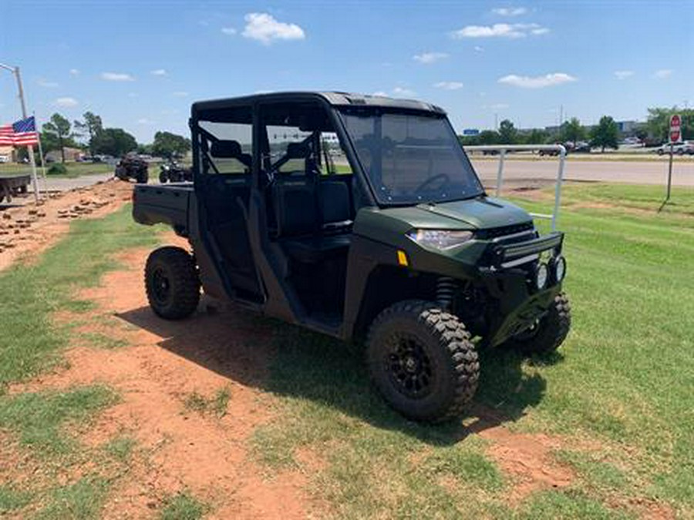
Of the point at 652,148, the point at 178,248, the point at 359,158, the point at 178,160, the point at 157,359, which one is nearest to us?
the point at 359,158

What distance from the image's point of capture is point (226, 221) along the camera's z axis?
5.21m

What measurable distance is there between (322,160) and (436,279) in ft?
5.44

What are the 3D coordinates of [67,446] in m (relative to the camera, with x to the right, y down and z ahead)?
(-1.63, 1.09, 3.52)

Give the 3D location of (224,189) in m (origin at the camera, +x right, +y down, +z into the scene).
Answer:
(-1.06, -0.61, 5.20)

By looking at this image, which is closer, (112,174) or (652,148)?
(112,174)

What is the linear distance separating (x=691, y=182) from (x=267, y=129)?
2322cm

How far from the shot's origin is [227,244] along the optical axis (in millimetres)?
5250

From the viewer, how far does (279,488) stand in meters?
3.14

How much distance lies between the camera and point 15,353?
498 centimetres

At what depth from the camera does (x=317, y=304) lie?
15.5ft

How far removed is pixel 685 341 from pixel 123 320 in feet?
17.3

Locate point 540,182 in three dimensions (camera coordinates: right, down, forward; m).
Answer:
(8.22, -3.27, 25.56)

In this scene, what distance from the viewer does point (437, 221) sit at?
12.5 feet

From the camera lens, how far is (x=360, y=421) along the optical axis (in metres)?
3.82

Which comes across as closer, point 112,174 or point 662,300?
point 662,300

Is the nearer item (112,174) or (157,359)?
(157,359)

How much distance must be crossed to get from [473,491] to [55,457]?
7.63 ft

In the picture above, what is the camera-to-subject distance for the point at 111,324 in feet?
19.3

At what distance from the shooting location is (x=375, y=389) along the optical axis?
4.18m

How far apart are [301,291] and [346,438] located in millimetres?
1427

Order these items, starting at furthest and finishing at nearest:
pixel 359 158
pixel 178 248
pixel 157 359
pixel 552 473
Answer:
1. pixel 178 248
2. pixel 157 359
3. pixel 359 158
4. pixel 552 473

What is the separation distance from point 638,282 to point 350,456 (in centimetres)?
559
